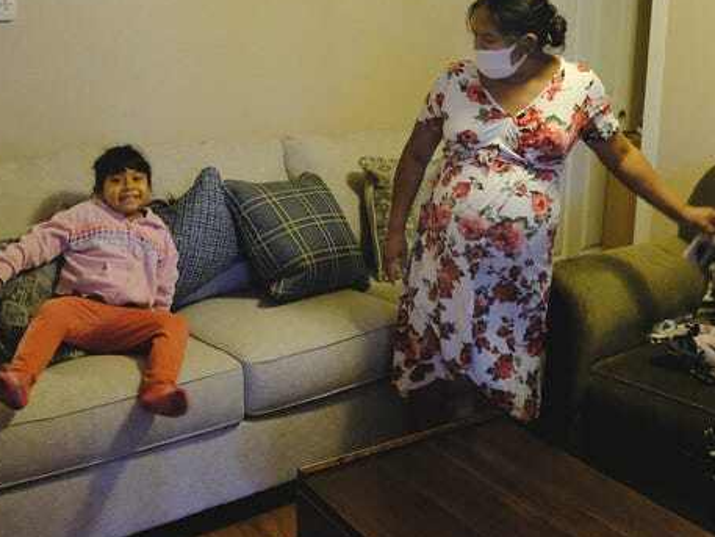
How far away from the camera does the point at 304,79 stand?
11.1 feet

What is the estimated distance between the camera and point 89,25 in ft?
9.48

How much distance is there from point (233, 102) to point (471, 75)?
51.6 inches

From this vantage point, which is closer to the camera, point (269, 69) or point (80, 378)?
point (80, 378)

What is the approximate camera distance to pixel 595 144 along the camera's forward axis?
7.30 feet

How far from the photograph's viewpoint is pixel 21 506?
197 centimetres

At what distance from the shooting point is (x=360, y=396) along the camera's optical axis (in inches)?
97.1

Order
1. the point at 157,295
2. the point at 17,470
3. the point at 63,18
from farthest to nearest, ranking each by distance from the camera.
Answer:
the point at 63,18, the point at 157,295, the point at 17,470

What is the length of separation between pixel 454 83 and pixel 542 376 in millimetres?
791

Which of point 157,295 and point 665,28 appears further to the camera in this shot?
point 665,28

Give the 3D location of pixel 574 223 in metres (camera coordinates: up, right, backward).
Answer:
(0.22, 1.07, -4.38)

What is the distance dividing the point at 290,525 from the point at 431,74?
2.10 meters

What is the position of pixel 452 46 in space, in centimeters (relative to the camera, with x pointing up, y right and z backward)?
(94, 40, -377)

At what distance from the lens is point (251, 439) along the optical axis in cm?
228

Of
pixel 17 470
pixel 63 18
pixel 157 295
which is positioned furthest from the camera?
pixel 63 18

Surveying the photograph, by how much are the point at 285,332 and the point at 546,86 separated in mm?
907

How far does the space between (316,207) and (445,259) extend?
67cm

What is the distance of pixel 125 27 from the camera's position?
2958 millimetres

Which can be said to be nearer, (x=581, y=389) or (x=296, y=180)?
(x=581, y=389)

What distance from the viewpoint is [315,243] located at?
2630 mm

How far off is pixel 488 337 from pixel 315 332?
47 cm

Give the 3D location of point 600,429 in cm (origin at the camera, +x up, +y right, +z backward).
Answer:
(-40, 60, -222)

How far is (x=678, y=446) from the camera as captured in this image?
2.01m
